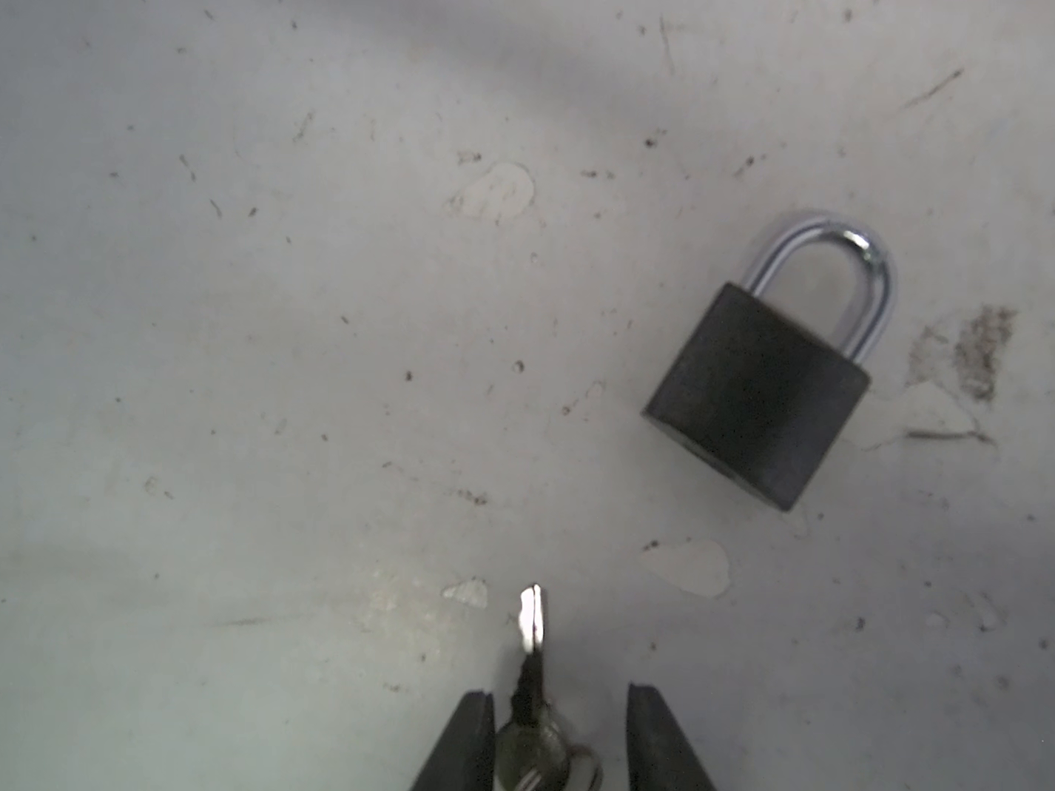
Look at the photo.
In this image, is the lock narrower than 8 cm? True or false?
true
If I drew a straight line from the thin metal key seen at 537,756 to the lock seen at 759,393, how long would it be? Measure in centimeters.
7.8 cm
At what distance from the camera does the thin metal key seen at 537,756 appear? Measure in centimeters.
9.8 cm
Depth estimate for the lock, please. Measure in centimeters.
9.0 cm
